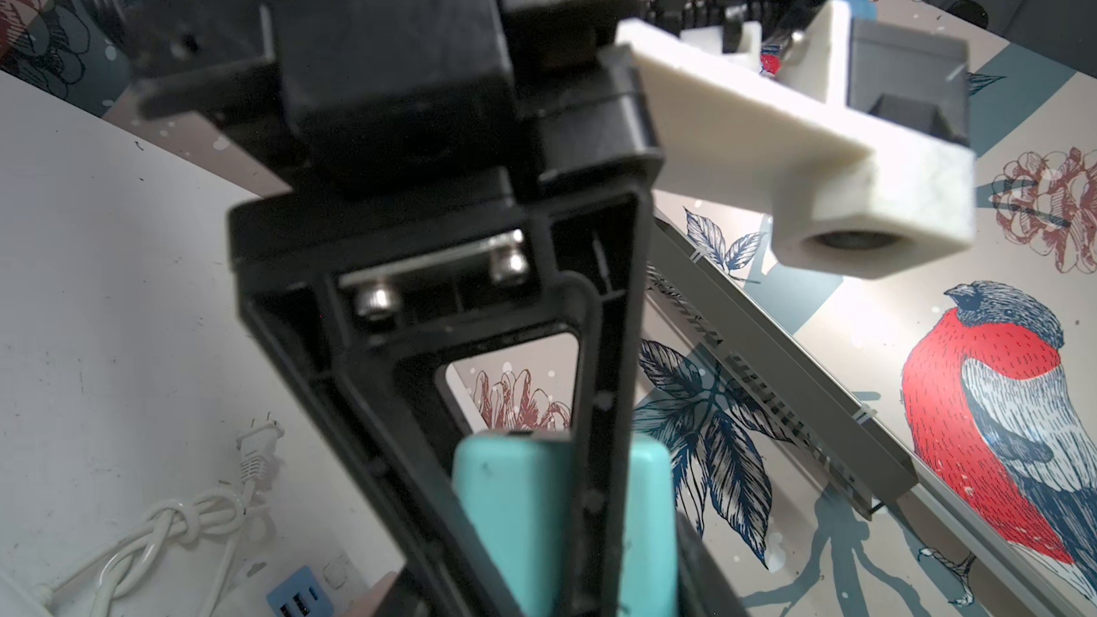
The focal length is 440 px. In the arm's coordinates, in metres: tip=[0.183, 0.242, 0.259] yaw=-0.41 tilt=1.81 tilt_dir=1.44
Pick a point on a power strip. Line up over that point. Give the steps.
Power strip: at (296, 587)
Where the gripper would land: (555, 533)
Gap right in the picture: about -0.004 m
Gap up in the picture: about 0.169 m (as if seen from straight overhead; perspective puts the point's pixel below the landing spot)
Picture right, in the arm's axes = (cos(yaw), sin(yaw)) = (cos(-0.41), sin(-0.41)) = (0.917, -0.399)
Picture up, in the arm's axes = (-sin(yaw), cos(yaw)) = (0.399, 0.917)
Move = gap right * picture right + gap up * picture up = -0.004 * (0.917, -0.399) + 0.169 * (0.399, 0.917) = (0.064, 0.157) m
Target = tip + move = (0.183, 0.242) + (0.064, 0.157) = (0.247, 0.399) m
Length of the move = sqrt(0.064^2 + 0.157^2) = 0.170 m
Lined up to begin with (within 0.02 m)? 0.170 >= 0.02, so no
